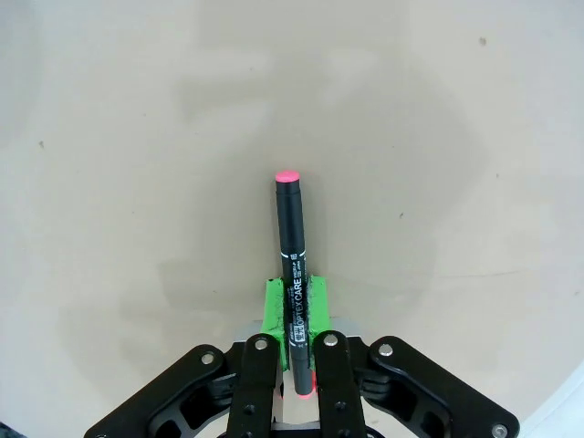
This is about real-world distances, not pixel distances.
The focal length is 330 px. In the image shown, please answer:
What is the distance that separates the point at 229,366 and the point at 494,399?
259 mm

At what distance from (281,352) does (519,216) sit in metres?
0.135

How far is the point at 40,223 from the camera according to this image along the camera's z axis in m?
0.132

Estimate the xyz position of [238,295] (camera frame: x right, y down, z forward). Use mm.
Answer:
(-26, 33, 154)

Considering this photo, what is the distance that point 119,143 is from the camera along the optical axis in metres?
0.119

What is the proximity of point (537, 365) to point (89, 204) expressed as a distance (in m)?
0.336

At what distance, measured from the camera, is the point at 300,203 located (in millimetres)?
126

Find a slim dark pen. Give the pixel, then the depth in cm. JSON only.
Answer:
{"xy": [291, 239], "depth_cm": 12.9}

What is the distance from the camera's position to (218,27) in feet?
0.335

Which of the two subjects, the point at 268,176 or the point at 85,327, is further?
the point at 85,327

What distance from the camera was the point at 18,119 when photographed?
0.355 feet

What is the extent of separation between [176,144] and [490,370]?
253 mm

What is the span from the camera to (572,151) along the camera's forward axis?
127 millimetres

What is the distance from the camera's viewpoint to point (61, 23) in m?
0.093

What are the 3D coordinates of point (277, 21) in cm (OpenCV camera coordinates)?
(-0.5, -7.3, 10.2)

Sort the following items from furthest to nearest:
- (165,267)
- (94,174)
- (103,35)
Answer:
(165,267), (94,174), (103,35)

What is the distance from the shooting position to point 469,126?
12.2 cm

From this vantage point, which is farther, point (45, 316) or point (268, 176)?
point (45, 316)
